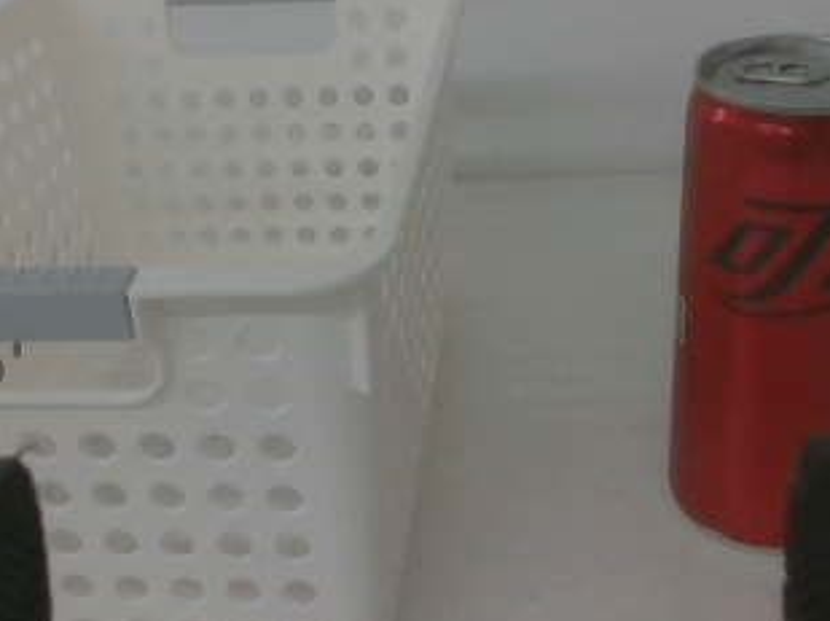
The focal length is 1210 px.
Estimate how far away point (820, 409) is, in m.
0.34
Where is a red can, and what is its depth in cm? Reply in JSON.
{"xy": [799, 108], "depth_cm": 30.2}
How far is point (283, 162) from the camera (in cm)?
53.8
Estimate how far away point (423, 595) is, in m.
0.37
